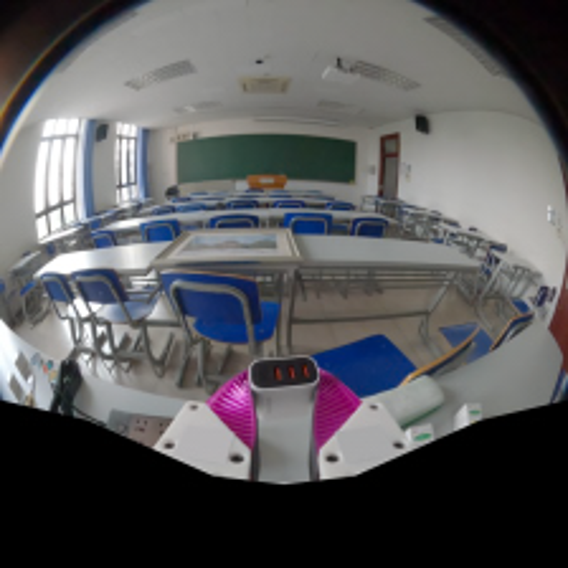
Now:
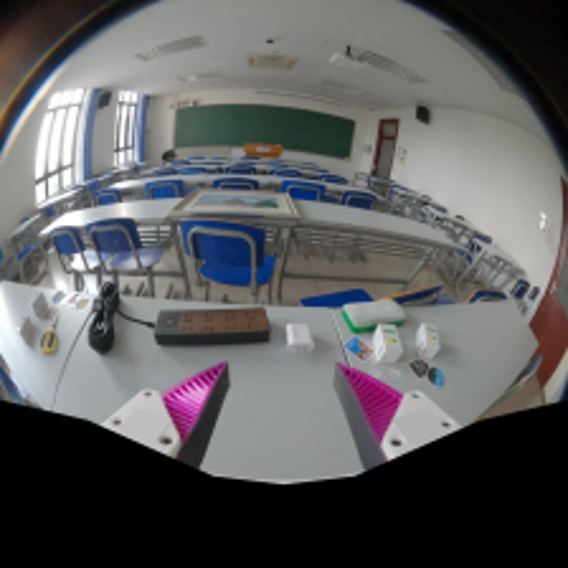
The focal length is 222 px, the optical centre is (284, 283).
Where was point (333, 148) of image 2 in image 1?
[337, 173]
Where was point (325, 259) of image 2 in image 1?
[339, 295]
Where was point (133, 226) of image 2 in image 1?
[115, 277]
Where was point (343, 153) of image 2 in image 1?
[348, 177]
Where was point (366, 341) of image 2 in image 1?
hidden
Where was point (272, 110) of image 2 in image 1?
[272, 138]
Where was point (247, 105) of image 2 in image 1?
[246, 135]
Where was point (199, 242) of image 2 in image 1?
[183, 297]
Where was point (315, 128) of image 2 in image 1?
[317, 153]
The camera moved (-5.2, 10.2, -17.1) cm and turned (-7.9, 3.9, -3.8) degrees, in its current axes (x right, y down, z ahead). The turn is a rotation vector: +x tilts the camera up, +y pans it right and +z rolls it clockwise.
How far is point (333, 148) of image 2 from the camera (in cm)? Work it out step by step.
In image 1: (337, 173)
Lens distortion: too large to triangulate
Depth by eye: about 593.3 cm
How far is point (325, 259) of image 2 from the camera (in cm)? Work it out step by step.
In image 1: (339, 295)
Lens distortion: small
Without the rotation = (339, 295) rotated by (7.9, -3.9, 3.8) degrees = (323, 267)
Parallax in y = 267 - 259 = 8 px, too small to triangulate
Depth by eye: about 235.0 cm
